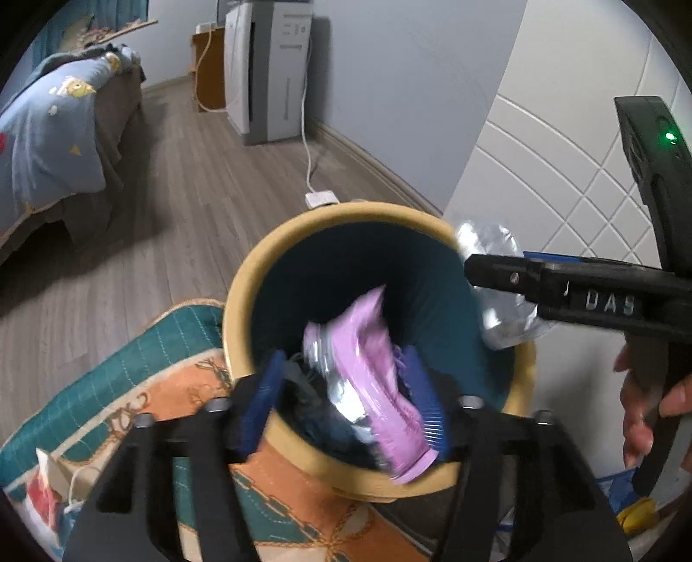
Q1. Work out how far the white appliance seen at (268,74) is from the camera's viewpoint.
A1. About 0.657 m

Q2. I need to know which is nearer the camera, the white panelled door seen at (562,173) or the patterned rug seen at (152,368).
A2. The patterned rug

Q3. How far is pixel (223,192) from me, looking through this camera?
A3. About 0.663 m

Q4. How far is the silver foil blister tray seen at (502,321) from where the picture was taken?
A4. About 0.132 m

Q5. Could you estimate how much farther pixel (469,300) is from the camera than pixel (460,454)?
A5. About 0.210 m

